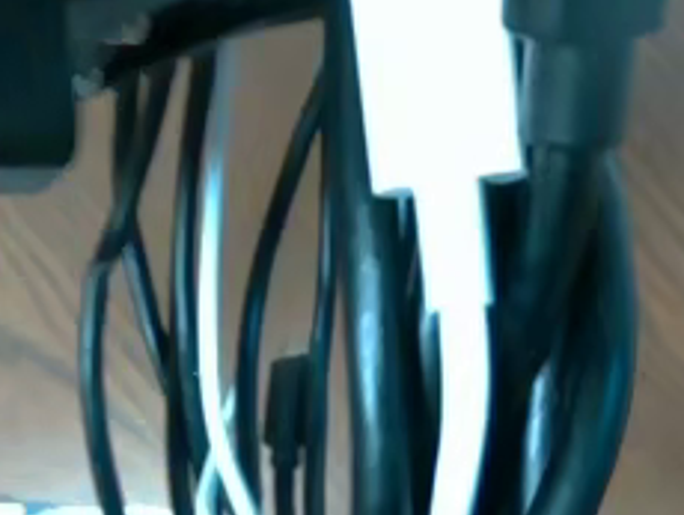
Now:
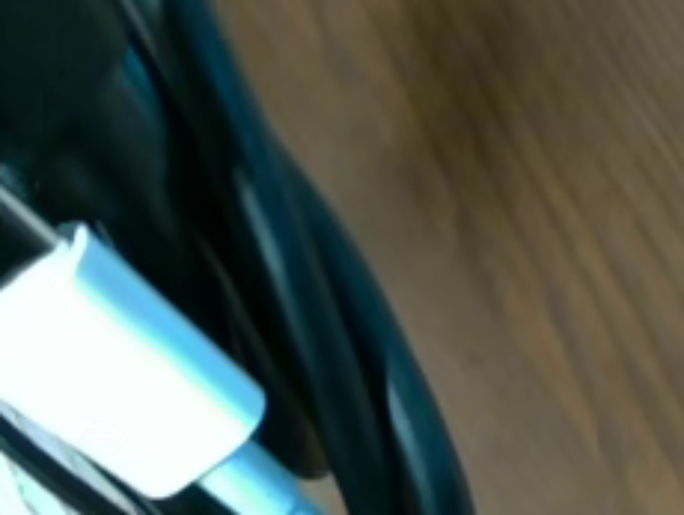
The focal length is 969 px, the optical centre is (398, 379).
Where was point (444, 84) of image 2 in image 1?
hidden
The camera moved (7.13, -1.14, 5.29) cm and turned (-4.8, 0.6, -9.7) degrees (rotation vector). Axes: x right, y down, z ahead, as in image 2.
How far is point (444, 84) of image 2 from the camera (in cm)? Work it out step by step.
Match in image 1: hidden, so can't triangulate
Depth by eye ≈ 35.6 cm
